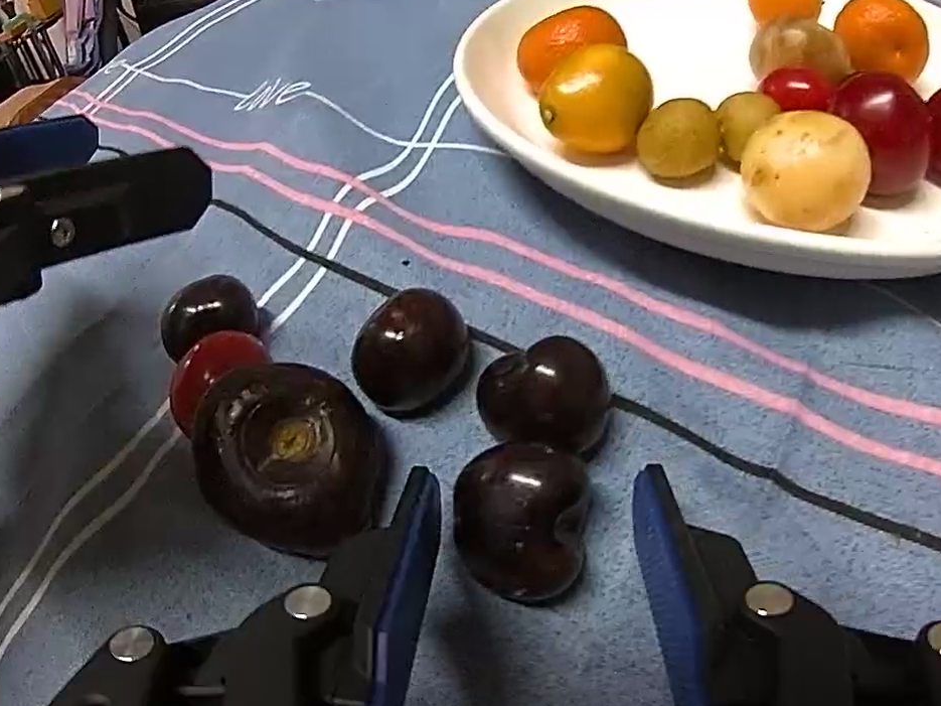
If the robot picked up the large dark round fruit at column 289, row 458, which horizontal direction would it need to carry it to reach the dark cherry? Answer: right
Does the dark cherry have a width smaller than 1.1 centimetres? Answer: No.
